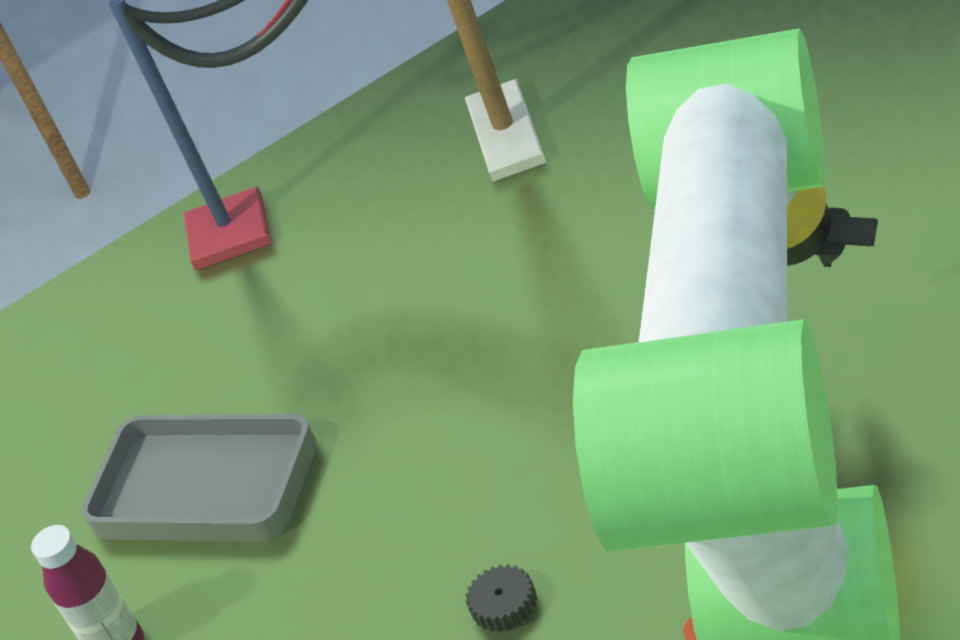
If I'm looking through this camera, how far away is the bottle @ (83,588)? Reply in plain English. 1.62 m from the camera.
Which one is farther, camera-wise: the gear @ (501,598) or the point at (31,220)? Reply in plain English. The point at (31,220), by depth.
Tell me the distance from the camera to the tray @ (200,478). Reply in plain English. Around 1.79 m.
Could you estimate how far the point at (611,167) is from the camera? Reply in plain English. The camera is 1.93 m from the point at (611,167).
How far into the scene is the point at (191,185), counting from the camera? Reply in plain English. I'd estimate 3.59 m.
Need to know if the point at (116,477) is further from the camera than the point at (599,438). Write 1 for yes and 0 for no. 1
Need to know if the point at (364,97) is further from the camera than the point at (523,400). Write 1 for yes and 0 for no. 1
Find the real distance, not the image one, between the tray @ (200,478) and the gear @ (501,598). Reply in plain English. Around 0.32 m.
